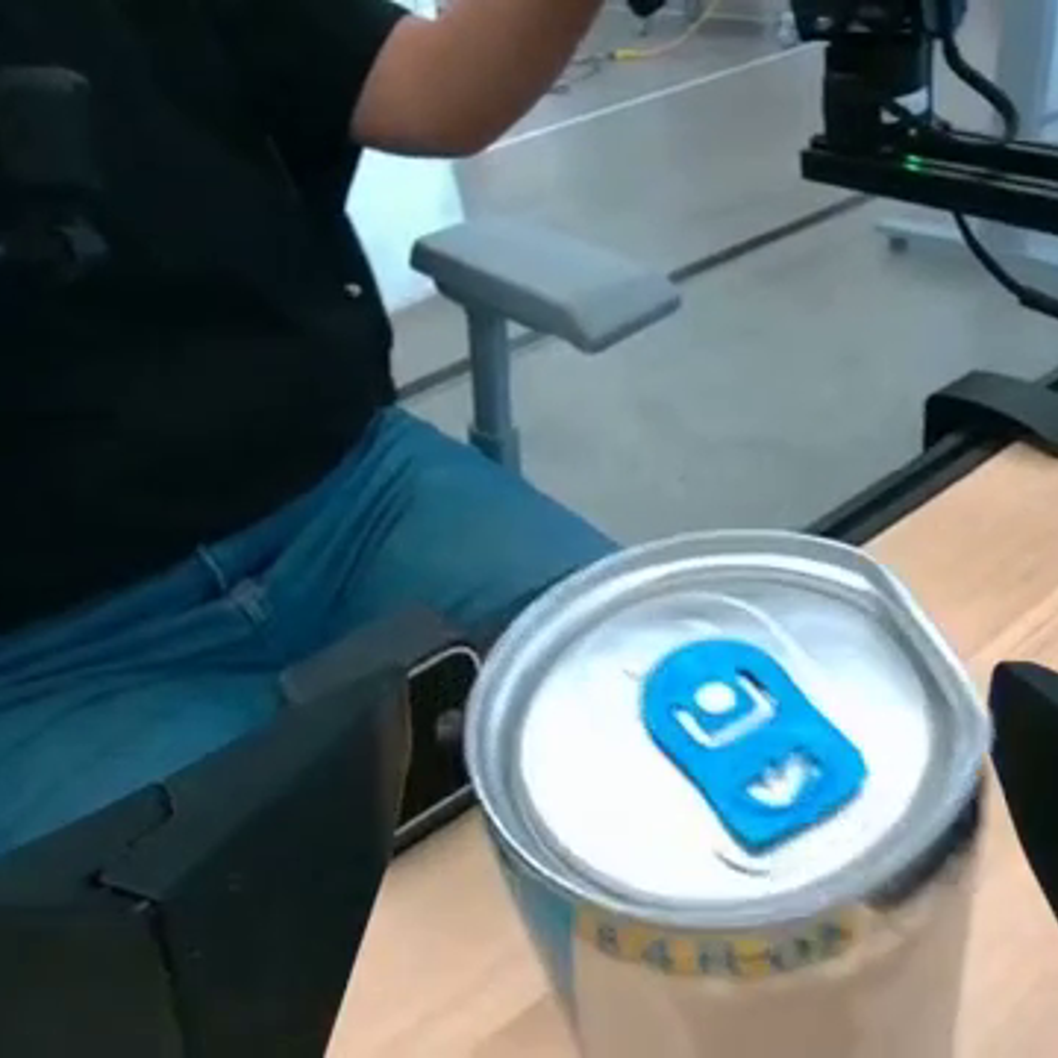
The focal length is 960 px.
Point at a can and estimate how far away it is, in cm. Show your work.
Pixel: (730, 718)
Edge pixels: (480, 794), (980, 794)
Span in the image = 980 − 480 = 500 px
Physical span ≈ 4.7 cm
Distance = focal length × physical span ÷ span in the image = 960 × 4.7 ÷ 500 = 9.0 cm
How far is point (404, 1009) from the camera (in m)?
0.21
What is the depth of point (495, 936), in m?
0.23
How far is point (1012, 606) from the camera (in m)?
0.29
